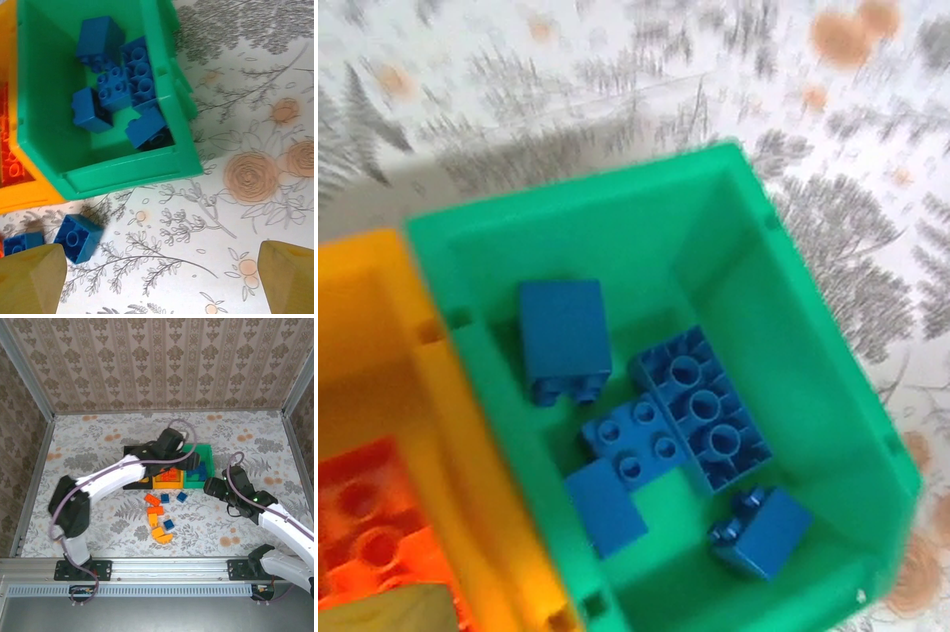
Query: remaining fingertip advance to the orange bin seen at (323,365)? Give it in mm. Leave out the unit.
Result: 127
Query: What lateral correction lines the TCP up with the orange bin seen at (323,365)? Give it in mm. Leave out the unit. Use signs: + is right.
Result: -133
